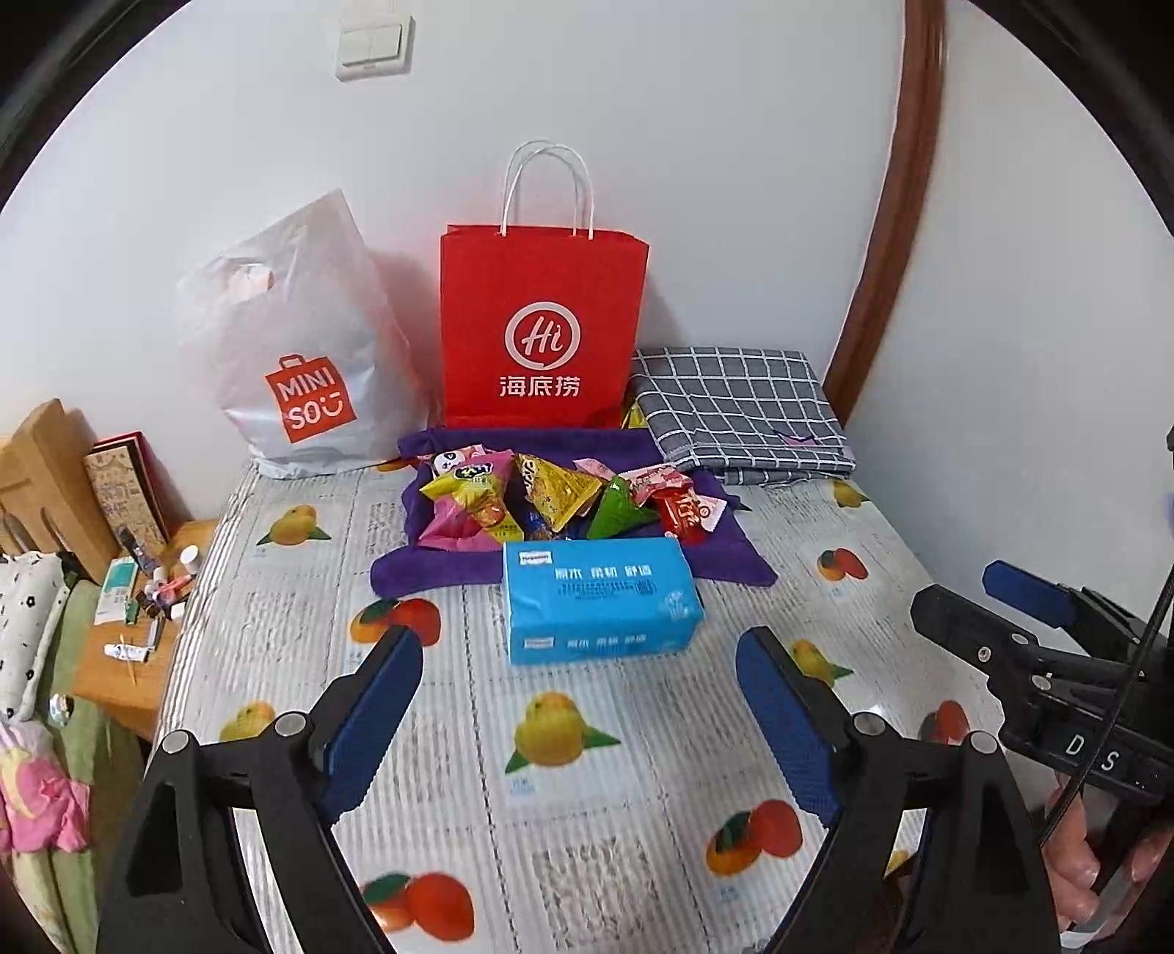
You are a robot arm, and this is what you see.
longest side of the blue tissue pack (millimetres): 152
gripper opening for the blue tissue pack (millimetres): 98
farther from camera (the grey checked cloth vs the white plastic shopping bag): grey checked cloth
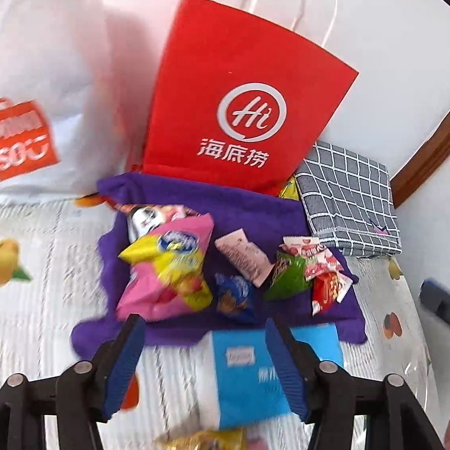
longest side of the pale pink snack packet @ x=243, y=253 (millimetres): 75
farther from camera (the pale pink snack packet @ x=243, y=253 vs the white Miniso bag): pale pink snack packet
